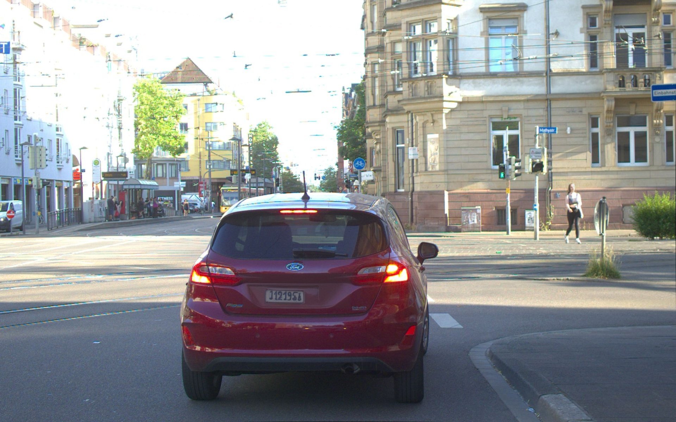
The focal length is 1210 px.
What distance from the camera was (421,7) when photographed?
50.0 metres

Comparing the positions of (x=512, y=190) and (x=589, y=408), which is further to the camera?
(x=512, y=190)

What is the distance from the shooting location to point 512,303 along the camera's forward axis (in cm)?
1643

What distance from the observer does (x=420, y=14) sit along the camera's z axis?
50060mm

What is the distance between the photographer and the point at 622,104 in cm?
4763

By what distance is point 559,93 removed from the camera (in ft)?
160

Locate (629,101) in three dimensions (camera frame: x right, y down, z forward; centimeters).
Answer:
(1181, -423, 4847)

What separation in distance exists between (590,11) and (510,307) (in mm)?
34899

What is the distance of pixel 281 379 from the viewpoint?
7653 millimetres

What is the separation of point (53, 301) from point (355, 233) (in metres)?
10.1

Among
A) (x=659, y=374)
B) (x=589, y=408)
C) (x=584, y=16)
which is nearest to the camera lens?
(x=589, y=408)

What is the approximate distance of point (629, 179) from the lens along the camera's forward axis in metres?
48.5

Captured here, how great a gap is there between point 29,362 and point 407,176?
152 feet

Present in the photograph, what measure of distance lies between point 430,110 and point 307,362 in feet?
141

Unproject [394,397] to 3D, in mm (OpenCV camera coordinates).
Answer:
(426, 1389, 8819)

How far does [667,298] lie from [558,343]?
20.7 feet

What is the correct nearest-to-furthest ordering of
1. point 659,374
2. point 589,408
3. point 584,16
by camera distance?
point 589,408 → point 659,374 → point 584,16

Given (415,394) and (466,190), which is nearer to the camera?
(415,394)

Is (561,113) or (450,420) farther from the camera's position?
(561,113)

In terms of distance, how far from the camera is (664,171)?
159 feet

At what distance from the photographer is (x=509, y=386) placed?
9349mm

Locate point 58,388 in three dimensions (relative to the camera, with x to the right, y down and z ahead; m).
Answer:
(-2.13, 1.39, 9.27)

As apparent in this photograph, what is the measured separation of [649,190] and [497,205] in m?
6.07
